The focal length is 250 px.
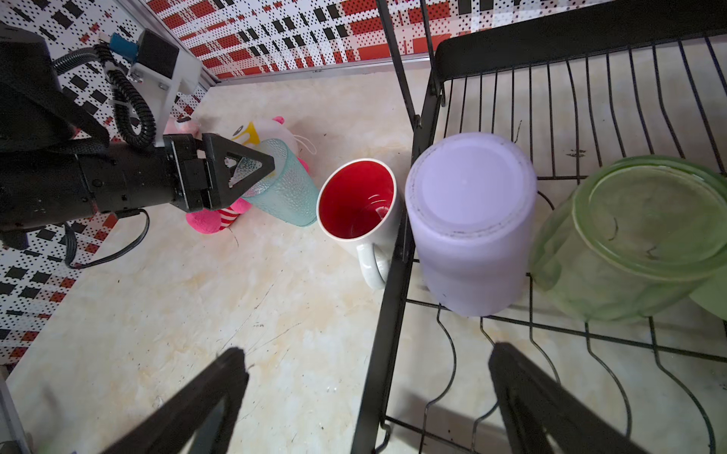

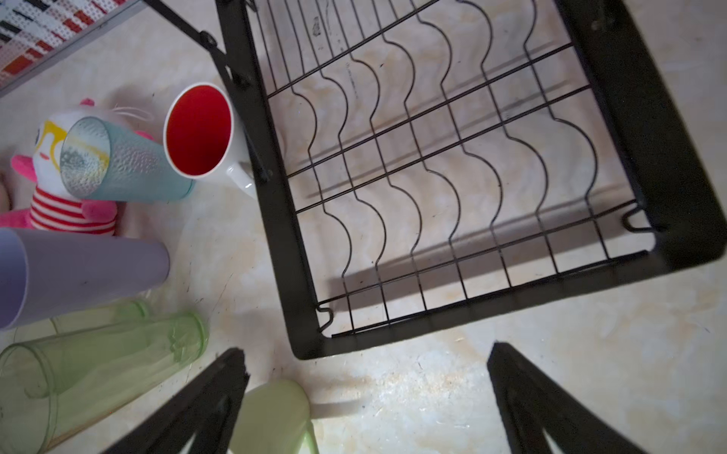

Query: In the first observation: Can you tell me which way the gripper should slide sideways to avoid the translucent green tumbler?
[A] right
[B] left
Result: [B] left
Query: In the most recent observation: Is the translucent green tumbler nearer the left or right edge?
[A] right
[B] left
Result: [B] left
